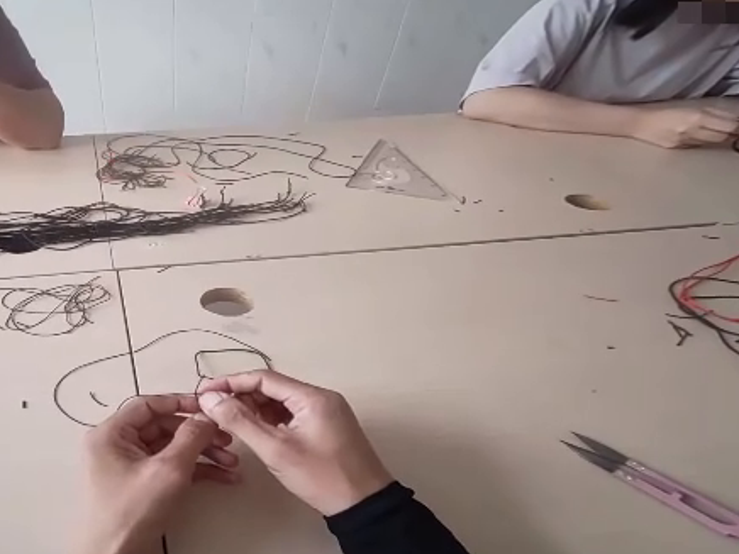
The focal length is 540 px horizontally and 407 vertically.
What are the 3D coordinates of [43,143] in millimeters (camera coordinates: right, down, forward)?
(-492, -291, 757)

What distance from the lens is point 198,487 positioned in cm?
31.2

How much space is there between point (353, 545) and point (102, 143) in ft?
2.743

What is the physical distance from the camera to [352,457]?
0.989ft

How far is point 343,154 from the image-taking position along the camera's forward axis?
0.890 meters

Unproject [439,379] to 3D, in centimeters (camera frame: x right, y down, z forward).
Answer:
(5.1, 11.0, 47.4)

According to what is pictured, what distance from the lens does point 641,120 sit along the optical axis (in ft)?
3.454

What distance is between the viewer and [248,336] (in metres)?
0.472

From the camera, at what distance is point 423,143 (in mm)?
970

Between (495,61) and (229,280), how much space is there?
0.777 meters

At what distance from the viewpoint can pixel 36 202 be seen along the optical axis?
610 mm

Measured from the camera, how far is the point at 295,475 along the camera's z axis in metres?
0.289

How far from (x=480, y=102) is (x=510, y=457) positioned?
88.4 centimetres

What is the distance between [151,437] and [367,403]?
0.580 feet

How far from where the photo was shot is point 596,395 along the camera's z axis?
501mm

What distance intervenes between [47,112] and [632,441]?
34.19 inches

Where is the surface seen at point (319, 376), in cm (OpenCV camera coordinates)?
(-3.8, 10.6, 44.6)

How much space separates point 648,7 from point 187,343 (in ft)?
3.326
